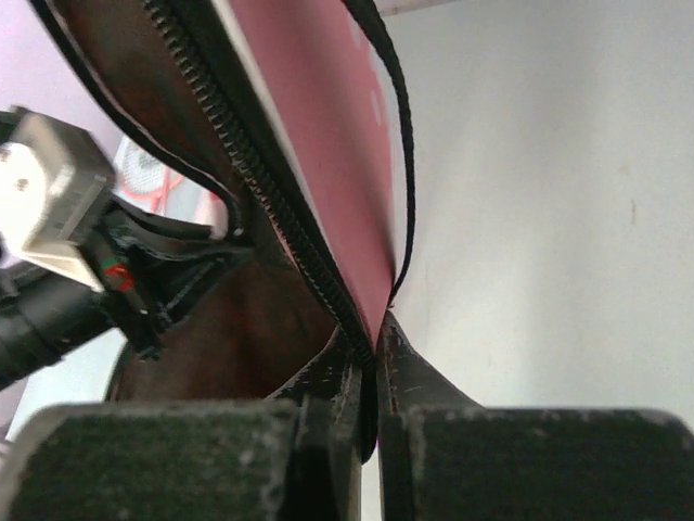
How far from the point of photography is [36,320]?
0.817 ft

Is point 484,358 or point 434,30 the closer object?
point 484,358

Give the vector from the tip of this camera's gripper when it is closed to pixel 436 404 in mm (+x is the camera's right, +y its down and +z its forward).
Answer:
(7, 5, -73)

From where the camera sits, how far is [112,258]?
9.33 inches

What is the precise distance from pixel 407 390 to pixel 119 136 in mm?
1014

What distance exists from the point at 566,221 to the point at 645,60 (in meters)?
0.192

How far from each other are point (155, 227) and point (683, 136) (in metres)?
0.465

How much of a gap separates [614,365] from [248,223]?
0.328 meters

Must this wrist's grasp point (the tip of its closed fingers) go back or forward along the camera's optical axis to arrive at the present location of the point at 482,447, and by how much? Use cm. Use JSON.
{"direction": "back", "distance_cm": 11.7}

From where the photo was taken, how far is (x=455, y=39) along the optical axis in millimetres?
589

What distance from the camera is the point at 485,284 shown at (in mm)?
470

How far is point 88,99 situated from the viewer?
0.895 m

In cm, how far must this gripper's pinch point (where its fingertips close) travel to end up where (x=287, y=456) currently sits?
11.4

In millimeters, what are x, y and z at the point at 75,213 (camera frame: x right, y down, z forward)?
(-118, -21, 209)

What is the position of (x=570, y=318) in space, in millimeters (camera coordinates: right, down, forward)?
(207, 54, 420)

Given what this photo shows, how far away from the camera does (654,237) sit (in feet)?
1.335

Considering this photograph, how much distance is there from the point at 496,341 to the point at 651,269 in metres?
0.152

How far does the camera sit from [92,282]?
0.235 m

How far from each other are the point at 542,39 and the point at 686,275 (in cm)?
31.3

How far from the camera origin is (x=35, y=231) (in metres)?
0.197

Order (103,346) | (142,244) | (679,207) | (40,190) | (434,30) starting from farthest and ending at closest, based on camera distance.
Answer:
1. (103,346)
2. (434,30)
3. (679,207)
4. (142,244)
5. (40,190)

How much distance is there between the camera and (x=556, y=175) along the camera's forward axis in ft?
1.542

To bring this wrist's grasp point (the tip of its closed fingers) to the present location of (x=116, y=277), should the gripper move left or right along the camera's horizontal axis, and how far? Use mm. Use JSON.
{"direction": "left", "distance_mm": 122}

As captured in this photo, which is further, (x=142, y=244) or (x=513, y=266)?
(x=513, y=266)

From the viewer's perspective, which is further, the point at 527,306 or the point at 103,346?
the point at 103,346

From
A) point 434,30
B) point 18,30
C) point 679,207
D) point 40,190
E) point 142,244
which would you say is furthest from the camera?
point 18,30

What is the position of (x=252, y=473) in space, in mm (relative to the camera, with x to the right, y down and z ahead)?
(-6, 15, 32)
